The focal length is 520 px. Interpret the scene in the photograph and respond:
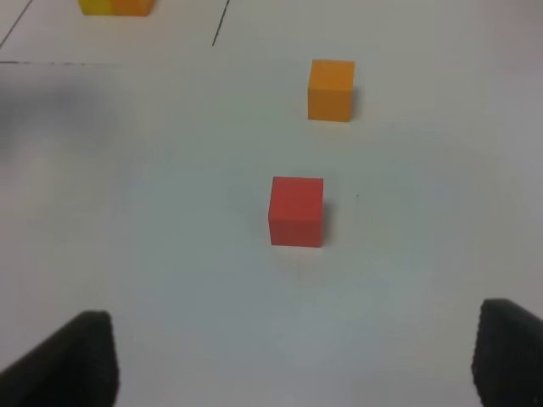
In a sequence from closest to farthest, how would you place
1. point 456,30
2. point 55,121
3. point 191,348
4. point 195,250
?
1. point 191,348
2. point 195,250
3. point 55,121
4. point 456,30

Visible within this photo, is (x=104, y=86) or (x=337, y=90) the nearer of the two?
(x=337, y=90)

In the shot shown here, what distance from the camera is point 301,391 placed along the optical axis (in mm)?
343

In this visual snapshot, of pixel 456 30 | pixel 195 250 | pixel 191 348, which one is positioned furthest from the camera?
pixel 456 30

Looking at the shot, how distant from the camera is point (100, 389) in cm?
10.9

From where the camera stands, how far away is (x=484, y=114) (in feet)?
1.642

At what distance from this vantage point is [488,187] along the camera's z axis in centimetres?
44.5

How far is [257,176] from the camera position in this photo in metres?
0.459

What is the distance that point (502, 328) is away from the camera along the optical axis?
106mm

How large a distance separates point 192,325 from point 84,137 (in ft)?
0.745

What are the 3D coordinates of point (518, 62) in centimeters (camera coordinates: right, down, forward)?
(25.8, -14.9, 54.8)

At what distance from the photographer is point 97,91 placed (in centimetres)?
53.5

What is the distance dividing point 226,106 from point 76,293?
231mm

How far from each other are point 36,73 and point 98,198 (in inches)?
7.83

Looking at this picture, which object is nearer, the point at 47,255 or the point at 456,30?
the point at 47,255

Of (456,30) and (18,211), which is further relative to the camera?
(456,30)

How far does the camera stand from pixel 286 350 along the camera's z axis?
0.360 meters

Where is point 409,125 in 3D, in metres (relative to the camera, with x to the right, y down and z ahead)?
(0.129, -0.075, 0.494)

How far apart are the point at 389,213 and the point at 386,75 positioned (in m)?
0.180

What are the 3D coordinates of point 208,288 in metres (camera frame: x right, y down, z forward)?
(-0.049, 0.064, 0.391)

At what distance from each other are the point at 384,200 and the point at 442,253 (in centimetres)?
6.5

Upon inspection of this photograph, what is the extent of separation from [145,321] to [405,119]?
303 mm

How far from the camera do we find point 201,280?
39.6 cm
